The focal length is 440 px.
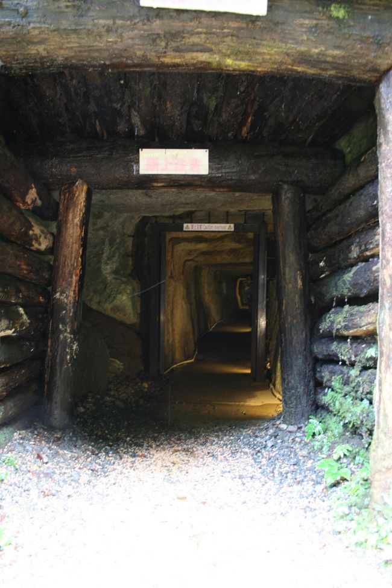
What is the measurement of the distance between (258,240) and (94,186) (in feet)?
13.3

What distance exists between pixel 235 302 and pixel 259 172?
19676mm

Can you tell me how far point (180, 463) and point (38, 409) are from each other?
1504 millimetres

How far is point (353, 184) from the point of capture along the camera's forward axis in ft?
12.0

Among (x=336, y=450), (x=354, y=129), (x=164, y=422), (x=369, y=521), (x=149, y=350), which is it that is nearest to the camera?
(x=369, y=521)

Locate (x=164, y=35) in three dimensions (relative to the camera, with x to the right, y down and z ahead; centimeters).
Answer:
(-17, -143, 240)

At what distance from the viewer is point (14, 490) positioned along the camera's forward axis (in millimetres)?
2930

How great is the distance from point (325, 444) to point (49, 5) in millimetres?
3543

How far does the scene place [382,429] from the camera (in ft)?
8.09

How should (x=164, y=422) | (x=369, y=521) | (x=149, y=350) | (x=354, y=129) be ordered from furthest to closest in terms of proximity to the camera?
(x=149, y=350) → (x=164, y=422) → (x=354, y=129) → (x=369, y=521)

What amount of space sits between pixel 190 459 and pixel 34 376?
174cm

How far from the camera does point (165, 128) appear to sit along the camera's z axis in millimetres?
3990

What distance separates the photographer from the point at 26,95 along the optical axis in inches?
142

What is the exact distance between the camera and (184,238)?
29.3ft

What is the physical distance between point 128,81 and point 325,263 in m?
2.38

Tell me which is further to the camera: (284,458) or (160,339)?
(160,339)

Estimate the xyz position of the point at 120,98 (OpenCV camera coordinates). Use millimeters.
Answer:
(-627, -1618, 3609)

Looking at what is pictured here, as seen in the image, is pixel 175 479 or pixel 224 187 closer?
pixel 175 479

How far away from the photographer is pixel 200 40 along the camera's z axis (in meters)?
2.43

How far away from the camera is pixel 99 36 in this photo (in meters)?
2.41

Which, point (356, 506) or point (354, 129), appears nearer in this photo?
point (356, 506)

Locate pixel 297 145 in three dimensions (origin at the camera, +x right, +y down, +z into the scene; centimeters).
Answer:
(99, -146, 429)

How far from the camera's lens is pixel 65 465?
11.6ft
